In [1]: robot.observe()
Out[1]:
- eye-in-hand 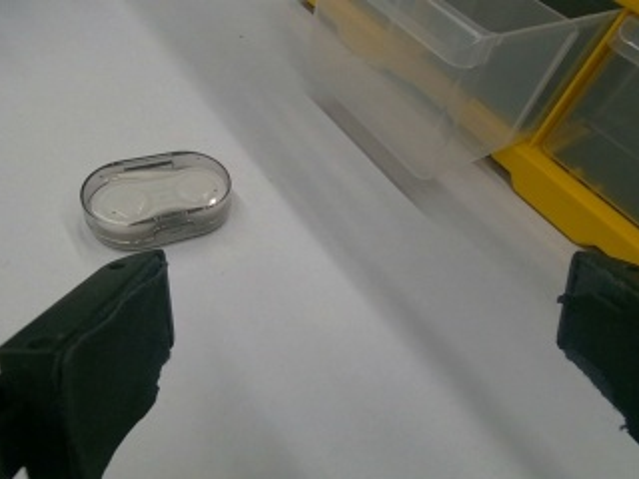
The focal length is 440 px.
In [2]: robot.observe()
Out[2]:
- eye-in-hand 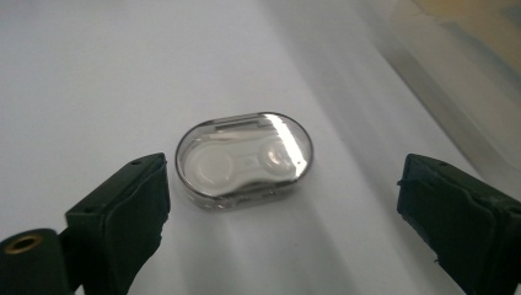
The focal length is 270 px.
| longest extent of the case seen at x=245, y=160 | 2.7 inches |
